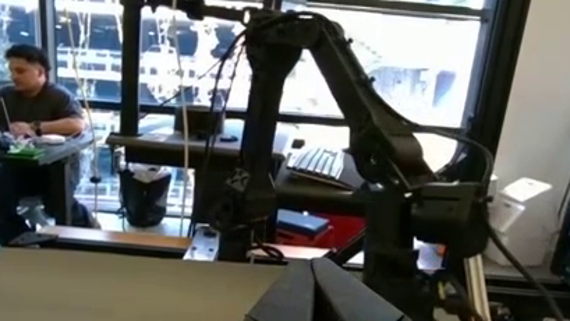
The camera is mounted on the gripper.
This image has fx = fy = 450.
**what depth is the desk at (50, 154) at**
76 in

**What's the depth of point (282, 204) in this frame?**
43 in

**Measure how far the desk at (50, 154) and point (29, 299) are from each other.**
60 in

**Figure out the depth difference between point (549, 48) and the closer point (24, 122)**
35 in

